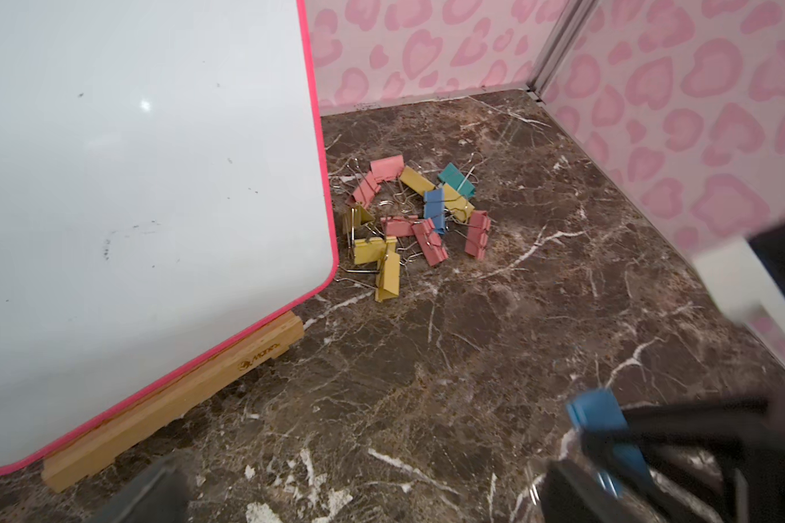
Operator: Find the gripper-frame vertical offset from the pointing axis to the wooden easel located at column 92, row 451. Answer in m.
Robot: Down 0.127 metres.
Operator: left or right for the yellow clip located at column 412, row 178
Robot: Right.
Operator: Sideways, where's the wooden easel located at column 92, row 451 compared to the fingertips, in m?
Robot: Left 0.175 metres.
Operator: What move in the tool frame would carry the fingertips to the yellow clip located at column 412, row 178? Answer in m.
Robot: Right 0.064 metres, down 0.050 metres, forward 0.437 metres.
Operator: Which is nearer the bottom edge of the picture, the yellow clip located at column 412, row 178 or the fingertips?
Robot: The fingertips.
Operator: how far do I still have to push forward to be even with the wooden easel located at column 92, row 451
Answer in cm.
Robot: About 10.7 centimetres.
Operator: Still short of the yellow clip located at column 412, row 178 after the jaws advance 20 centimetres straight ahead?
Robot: Yes.
